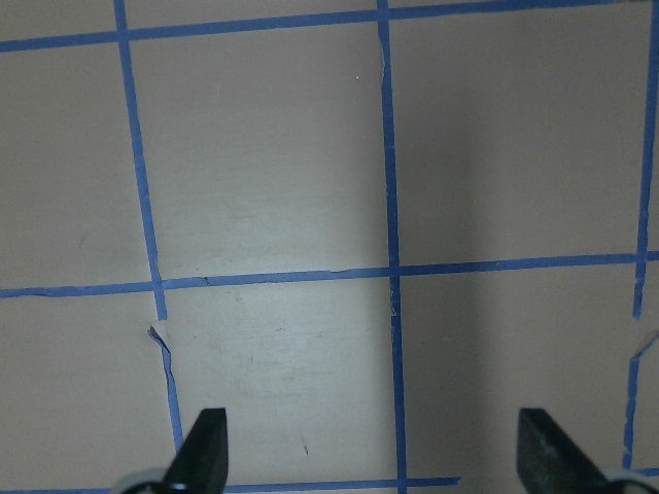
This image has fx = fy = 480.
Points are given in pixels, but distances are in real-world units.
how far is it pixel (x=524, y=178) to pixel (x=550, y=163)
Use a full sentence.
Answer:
Measured in 3D, the distance from pixel (x=524, y=178) to pixel (x=550, y=163) is 2.7 centimeters.
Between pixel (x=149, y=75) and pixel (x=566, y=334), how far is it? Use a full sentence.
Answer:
A straight line from pixel (x=566, y=334) to pixel (x=149, y=75) would be 48.1 centimeters long.
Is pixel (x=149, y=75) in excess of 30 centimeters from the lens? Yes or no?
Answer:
yes
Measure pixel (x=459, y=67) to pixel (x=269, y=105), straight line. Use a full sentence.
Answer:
The segment joining pixel (x=459, y=67) and pixel (x=269, y=105) has a length of 17.9 centimeters.
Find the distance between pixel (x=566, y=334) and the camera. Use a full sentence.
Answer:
Along the camera's viewing axis, pixel (x=566, y=334) is 48.5 centimeters out.
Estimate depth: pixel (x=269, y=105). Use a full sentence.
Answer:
The camera sees pixel (x=269, y=105) at a depth of 44.9 centimeters.
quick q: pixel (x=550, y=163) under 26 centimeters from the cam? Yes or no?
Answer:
no
